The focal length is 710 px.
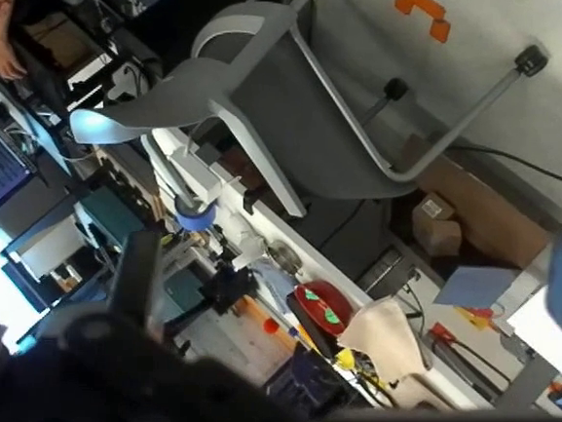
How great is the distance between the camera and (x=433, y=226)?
2.09 metres

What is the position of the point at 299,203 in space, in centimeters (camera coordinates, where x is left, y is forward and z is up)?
(-3.6, 147.0, 1.7)

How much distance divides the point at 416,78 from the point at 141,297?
80.51 inches

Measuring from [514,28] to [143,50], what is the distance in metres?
1.16

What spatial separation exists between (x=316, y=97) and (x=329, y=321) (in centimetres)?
96.0

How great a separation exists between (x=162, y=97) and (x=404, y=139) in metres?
1.06

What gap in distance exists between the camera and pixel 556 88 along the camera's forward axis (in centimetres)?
170.7

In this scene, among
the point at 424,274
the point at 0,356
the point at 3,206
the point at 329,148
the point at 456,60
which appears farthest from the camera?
the point at 3,206

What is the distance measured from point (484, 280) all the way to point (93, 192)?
7.087 feet

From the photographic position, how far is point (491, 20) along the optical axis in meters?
1.71

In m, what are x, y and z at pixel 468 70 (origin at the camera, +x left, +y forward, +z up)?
(-0.486, 1.892, 0.368)

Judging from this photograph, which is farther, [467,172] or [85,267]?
[85,267]

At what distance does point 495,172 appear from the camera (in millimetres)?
2113

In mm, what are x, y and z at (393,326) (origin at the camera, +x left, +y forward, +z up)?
(-314, 2054, -322)

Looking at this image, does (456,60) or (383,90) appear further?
(383,90)

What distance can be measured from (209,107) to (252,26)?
238 mm

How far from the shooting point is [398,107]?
7.362 ft

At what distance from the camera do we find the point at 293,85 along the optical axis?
1502 mm

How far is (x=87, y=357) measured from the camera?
4.21 inches

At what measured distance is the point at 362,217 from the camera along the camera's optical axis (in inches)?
86.12

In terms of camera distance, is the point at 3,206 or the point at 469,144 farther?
the point at 3,206

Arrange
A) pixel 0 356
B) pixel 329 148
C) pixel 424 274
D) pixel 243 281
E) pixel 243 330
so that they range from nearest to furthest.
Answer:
pixel 0 356 → pixel 329 148 → pixel 424 274 → pixel 243 281 → pixel 243 330

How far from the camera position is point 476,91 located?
1.92m
